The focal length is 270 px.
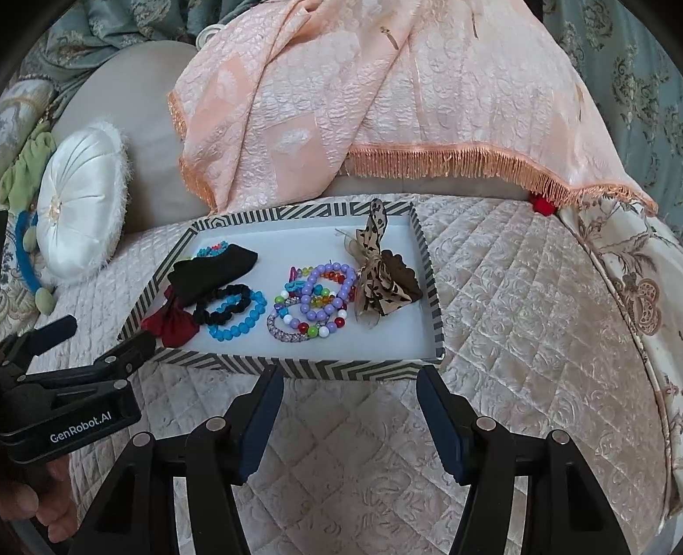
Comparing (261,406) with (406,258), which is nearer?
(261,406)

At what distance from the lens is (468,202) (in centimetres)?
40.5

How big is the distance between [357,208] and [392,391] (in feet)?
0.768

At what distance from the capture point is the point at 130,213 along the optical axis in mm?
499

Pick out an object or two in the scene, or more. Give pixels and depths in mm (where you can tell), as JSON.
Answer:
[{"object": "leopard-print bow", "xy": [379, 276]}, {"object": "round white cushion", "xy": [81, 210]}, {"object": "blue bead bracelet", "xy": [239, 317]}, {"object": "black bow", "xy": [212, 267], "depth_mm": 270}, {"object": "peach fringed cloth", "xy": [366, 101], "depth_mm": 333}, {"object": "shallow striped tray", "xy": [344, 371], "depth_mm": 189}]

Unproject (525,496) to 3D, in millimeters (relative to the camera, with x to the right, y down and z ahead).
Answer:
(131, 150, 108)

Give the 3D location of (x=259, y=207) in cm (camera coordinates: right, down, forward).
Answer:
(-14.1, -12.3, 44.3)

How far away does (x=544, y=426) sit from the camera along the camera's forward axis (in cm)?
14.4

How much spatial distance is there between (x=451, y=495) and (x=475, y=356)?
0.120 meters

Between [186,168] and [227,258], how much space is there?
0.850 ft

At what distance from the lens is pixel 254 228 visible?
37.6cm

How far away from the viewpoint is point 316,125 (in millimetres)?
361

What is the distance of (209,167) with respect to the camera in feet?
1.380

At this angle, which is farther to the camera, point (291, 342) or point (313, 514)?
point (291, 342)

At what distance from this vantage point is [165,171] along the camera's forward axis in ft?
1.498

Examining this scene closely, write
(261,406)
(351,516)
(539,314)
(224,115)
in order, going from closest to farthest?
(261,406)
(351,516)
(539,314)
(224,115)

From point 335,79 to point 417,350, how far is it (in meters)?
0.387

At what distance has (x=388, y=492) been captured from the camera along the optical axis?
0.134 meters
